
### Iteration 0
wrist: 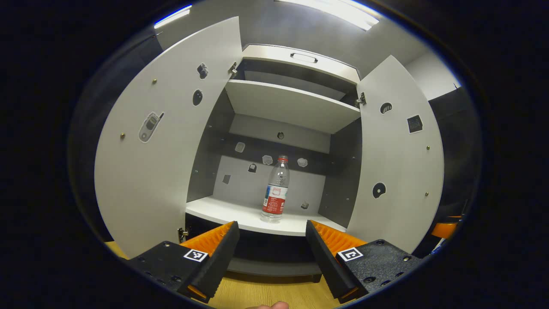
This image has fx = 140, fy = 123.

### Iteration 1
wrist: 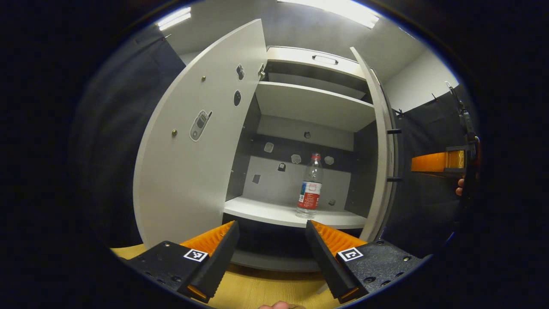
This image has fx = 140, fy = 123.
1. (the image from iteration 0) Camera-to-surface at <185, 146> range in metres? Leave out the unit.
0.248
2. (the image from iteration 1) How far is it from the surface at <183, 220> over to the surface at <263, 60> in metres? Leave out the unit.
0.525
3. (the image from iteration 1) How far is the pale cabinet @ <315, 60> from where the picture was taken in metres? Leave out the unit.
0.369
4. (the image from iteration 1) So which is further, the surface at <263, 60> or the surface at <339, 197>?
surface at <339, 197>
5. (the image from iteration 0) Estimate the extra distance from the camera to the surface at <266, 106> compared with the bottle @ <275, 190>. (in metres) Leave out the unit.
0.123
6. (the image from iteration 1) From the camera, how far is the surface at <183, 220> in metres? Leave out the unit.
0.155
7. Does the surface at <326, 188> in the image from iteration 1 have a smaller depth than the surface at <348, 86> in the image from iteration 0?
No
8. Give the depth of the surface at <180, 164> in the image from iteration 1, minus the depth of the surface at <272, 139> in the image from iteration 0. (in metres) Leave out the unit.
-0.458
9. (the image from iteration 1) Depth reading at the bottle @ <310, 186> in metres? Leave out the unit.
0.380
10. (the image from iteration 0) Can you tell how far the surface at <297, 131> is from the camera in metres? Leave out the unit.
0.620
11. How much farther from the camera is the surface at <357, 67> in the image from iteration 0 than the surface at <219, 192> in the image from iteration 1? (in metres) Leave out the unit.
0.115
